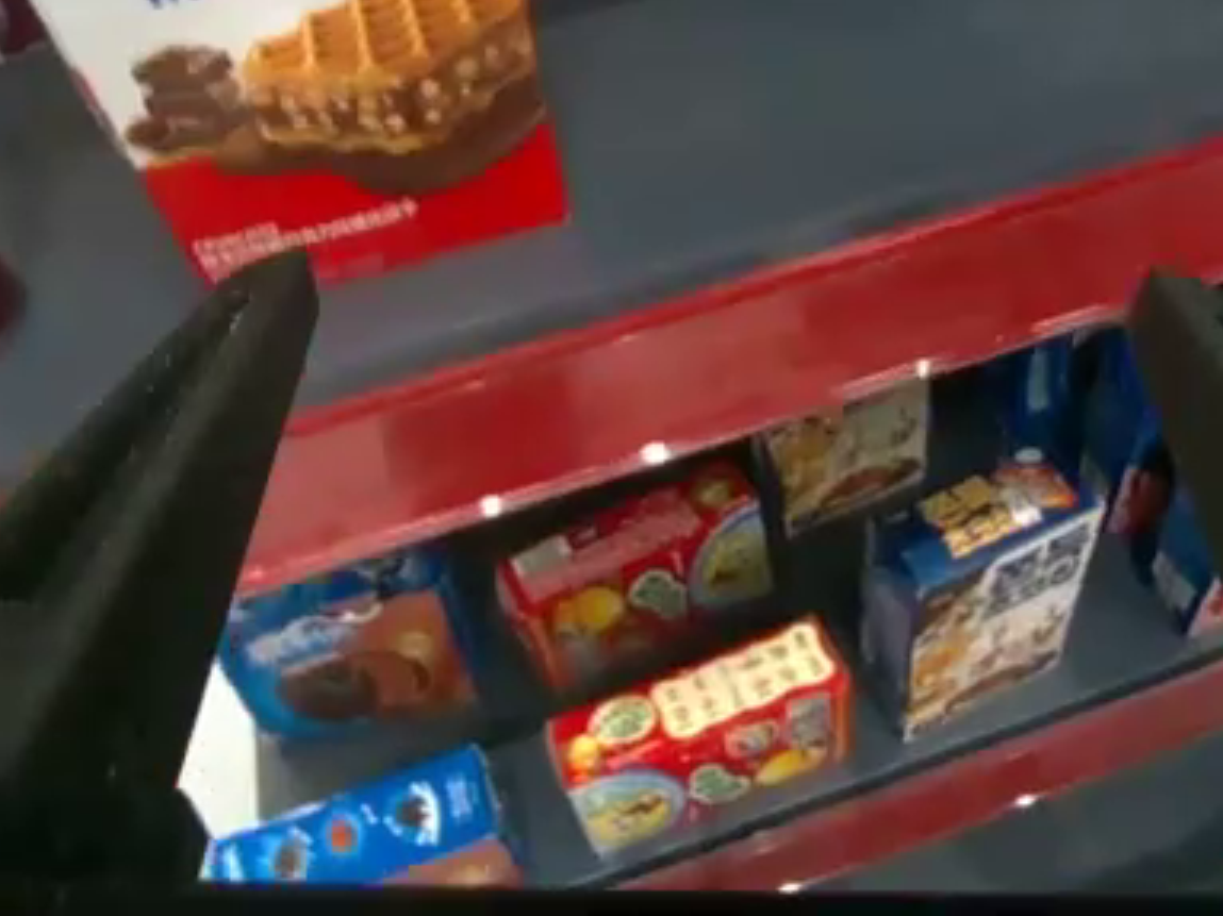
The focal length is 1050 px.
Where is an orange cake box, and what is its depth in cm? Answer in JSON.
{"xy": [736, 726], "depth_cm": 51.7}
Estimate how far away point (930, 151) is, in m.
0.283
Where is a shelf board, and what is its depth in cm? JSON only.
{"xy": [975, 43], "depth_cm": 31.6}
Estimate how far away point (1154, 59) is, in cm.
30.0
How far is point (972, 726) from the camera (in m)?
0.574
